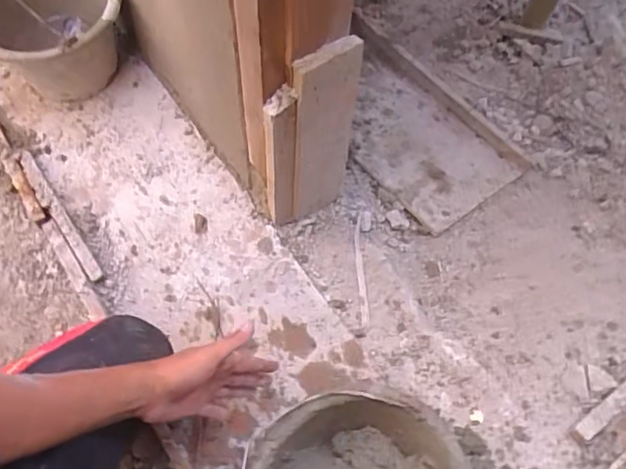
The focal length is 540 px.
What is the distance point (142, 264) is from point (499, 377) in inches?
22.41

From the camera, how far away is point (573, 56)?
4.147 feet

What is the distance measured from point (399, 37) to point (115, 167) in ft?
2.564

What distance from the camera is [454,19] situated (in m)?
1.331

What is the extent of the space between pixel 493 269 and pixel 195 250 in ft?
1.667

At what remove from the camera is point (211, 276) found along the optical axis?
0.844m

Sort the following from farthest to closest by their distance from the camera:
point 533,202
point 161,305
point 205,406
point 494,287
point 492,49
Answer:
point 492,49, point 533,202, point 494,287, point 161,305, point 205,406

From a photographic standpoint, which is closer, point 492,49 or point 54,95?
point 54,95

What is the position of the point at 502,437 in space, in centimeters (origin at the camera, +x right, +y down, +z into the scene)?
(26.0, 27.9, 76.8)

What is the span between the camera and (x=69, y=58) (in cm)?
85.0

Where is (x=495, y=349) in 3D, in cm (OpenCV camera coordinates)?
(28.2, 17.8, 86.4)

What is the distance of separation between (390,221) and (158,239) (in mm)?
398

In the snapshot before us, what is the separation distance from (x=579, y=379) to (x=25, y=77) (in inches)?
41.65

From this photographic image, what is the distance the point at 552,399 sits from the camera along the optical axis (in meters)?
0.808

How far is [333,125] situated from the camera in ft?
2.417

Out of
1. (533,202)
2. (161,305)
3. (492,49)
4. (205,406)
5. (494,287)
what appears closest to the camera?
(205,406)

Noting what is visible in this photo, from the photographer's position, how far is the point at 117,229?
0.869 meters

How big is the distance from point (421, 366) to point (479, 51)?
821 millimetres

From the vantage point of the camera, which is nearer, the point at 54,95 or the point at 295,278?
the point at 295,278

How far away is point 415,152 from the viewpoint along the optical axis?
3.484 ft

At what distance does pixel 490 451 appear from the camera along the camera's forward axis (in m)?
0.754

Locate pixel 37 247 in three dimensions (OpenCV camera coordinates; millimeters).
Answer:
(-445, 21, 861)

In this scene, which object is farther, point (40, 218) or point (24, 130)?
point (24, 130)
